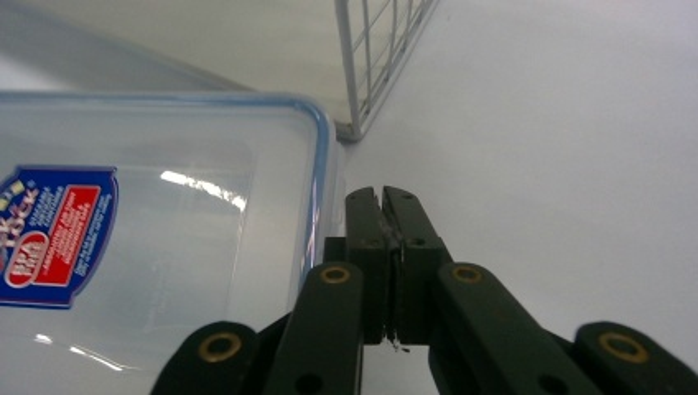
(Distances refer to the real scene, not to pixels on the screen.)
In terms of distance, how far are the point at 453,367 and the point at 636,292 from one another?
165mm

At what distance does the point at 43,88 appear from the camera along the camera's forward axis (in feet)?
0.805

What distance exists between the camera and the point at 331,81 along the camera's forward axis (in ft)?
0.688

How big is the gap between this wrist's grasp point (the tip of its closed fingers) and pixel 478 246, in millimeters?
99

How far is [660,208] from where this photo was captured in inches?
7.39

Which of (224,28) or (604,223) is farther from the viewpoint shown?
(224,28)

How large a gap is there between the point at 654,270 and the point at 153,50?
1.045 feet

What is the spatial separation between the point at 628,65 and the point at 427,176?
0.147m

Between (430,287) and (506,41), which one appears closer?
(430,287)

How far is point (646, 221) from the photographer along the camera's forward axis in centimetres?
18.6

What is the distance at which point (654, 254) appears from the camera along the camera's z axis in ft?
0.590

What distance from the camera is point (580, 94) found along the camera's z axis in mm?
215

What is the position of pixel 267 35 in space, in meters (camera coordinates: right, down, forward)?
(-0.051, -0.103, 0.227)

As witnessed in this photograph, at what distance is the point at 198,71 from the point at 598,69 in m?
0.252

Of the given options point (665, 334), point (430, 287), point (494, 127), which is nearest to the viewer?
point (430, 287)

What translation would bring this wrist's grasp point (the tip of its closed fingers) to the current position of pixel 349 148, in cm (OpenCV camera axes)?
(-0.8, -3.5, 9.9)

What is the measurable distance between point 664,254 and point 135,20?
1.148 ft

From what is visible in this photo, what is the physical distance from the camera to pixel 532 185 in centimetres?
19.9

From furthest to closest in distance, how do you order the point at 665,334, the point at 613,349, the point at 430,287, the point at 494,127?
the point at 494,127 → the point at 665,334 → the point at 430,287 → the point at 613,349

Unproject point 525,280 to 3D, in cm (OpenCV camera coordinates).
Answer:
(9.0, 4.3, 18.1)

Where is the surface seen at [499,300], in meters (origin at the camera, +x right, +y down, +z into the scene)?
(0.027, 0.018, 0.063)

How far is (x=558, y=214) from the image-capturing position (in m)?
0.191

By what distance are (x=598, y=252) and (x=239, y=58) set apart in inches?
9.14

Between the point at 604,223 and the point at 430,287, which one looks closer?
the point at 430,287

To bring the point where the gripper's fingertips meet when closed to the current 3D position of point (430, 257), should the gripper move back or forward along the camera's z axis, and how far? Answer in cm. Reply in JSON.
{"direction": "back", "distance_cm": 3.5}

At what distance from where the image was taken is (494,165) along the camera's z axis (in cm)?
20.5

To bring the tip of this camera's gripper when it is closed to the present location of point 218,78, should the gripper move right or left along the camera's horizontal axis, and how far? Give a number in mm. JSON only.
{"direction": "left", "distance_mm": 91}
